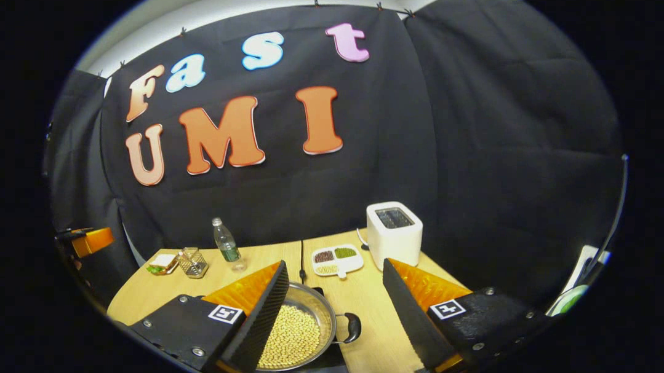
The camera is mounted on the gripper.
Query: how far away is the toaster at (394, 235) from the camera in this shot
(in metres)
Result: ~0.453 m.
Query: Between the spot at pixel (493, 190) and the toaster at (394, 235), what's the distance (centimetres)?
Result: ~57.3 cm.
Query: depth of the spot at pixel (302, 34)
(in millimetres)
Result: ~653 mm.
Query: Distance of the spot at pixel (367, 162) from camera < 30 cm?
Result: No.
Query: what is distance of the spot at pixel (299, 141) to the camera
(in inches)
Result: ~30.8 in.
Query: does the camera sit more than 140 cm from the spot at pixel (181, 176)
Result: No.
